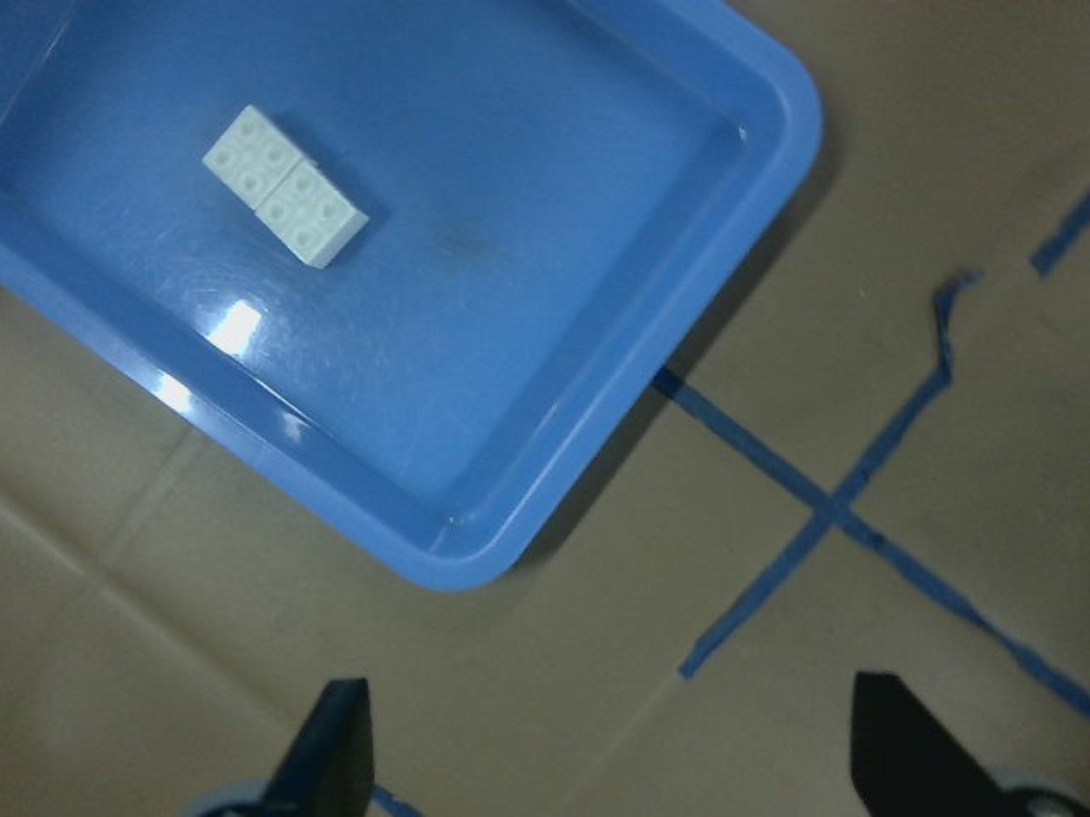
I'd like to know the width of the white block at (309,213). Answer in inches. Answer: 1.4in
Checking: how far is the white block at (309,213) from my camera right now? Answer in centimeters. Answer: 33.7cm
